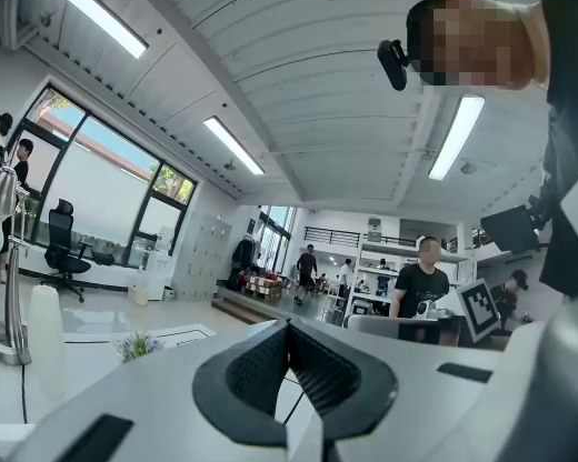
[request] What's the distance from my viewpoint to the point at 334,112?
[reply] 1.64 meters.
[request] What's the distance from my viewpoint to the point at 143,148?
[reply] 2.30 meters.
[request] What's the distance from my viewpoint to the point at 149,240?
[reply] 2.64 meters.
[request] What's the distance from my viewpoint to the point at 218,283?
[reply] 3.80 meters.
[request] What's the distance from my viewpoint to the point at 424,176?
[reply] 2.11 meters.
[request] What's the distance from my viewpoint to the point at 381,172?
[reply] 2.39 meters.
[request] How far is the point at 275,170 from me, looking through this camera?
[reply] 3.12 meters.
